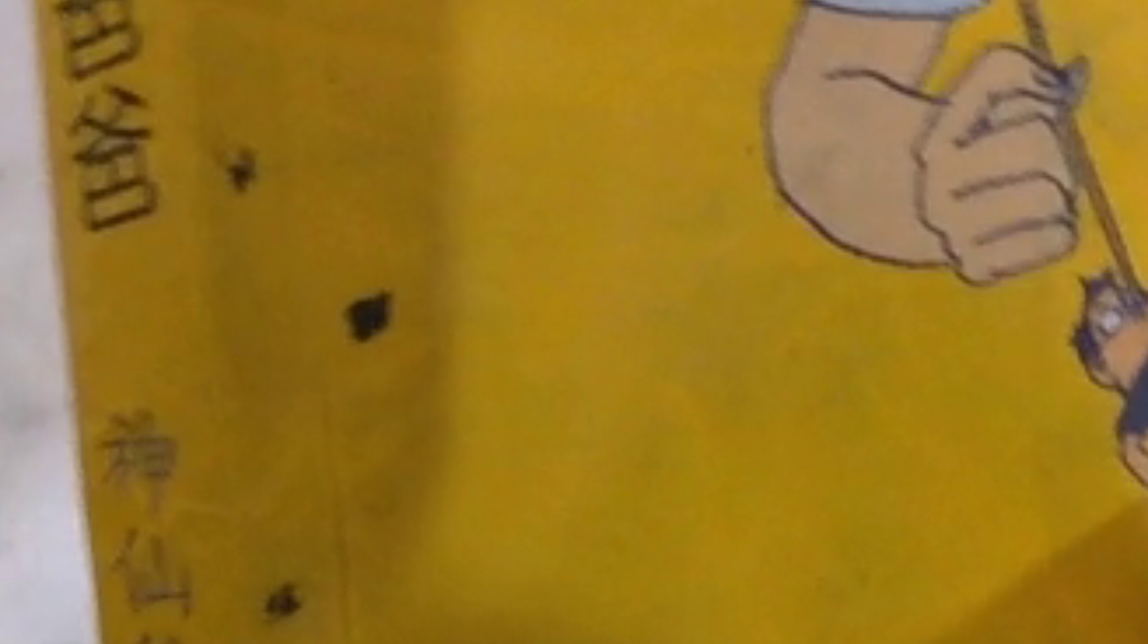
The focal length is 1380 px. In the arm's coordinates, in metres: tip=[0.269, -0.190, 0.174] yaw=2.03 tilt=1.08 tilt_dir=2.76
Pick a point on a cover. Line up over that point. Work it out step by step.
Cover: pixel (694, 477)
Where the gripper would land: (492, 581)
Error right in the picture: about -0.007 m (measured in the arm's xy plane; from this camera angle, the point appears right of the landing spot)
Error up in the picture: about 0.009 m
Picture right, in the arm's axes = (cos(yaw), sin(yaw)) = (cos(2.03), sin(2.03)) = (-0.443, 0.896)
Picture up, in the arm's axes = (-sin(yaw), cos(yaw)) = (-0.896, -0.443)
Move = error right * picture right + error up * picture up = -0.007 * (-0.443, 0.896) + 0.009 * (-0.896, -0.443) = (-0.005, -0.010) m
New position = tip + move = (0.269, -0.190) + (-0.005, -0.010) = (0.264, -0.200) m
Distance to move = sqrt((-0.005)^2 + (-0.010)^2) = 0.011 m
Lined up to begin with (within 0.02 m)? 0.011 < 0.02, so yes
